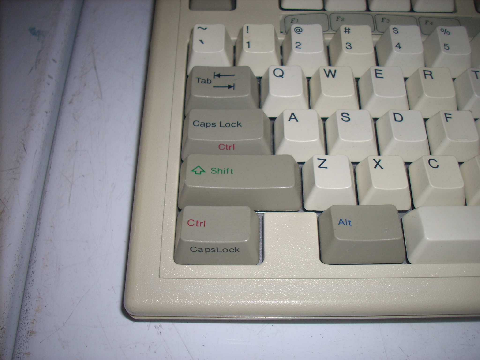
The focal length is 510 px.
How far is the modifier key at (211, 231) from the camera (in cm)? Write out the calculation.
Opposite edges: (175, 235), (259, 235)
Physical span ~ 2.7 cm
Apparent span = 259 - 175 = 84 px
Distance = focal length * physical span / apparent span = 510 * 2.7 / 84 = 16.4 cm
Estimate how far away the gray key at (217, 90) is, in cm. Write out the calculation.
Opposite edges: (185, 91), (257, 84)
Physical span ~ 2.7 cm
Apparent span = sqrt((257 - 185)**2 + (91 - 84)**2) = 72 px
Distance = focal length * physical span / apparent span = 510 * 2.7 / 72 = 19.1 cm
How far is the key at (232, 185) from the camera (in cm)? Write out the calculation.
Opposite edges: (180, 181), (300, 183)
Physical span ~ 4.1 cm
Apparent span = sqrt((300 - 180)**2 + (183 - 181)**2) = 120 px
Distance = focal length * physical span / apparent span = 510 * 4.1 / 120 = 17.4 cm
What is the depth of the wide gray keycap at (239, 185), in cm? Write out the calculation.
Opposite edges: (179, 181), (300, 183)
Physical span ~ 4.1 cm
Apparent span = sqrt((300 - 179)**2 + (183 - 181)**2) = 121 px
Distance = focal length * physical span / apparent span = 510 * 4.1 / 121 = 17.3 cm
